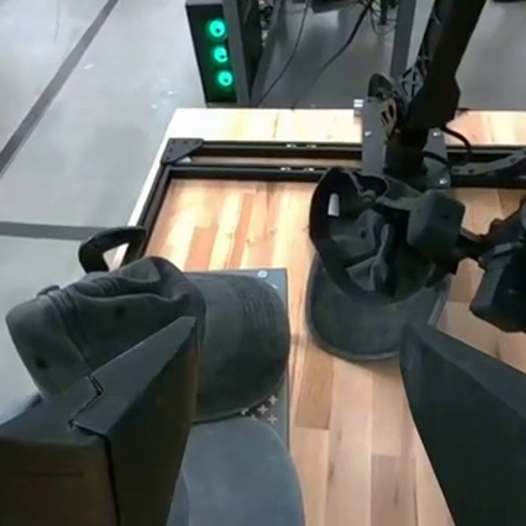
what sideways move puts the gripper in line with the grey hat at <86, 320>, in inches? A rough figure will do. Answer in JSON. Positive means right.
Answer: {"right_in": -5}
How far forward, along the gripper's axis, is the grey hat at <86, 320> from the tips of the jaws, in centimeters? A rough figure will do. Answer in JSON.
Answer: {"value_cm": 18}
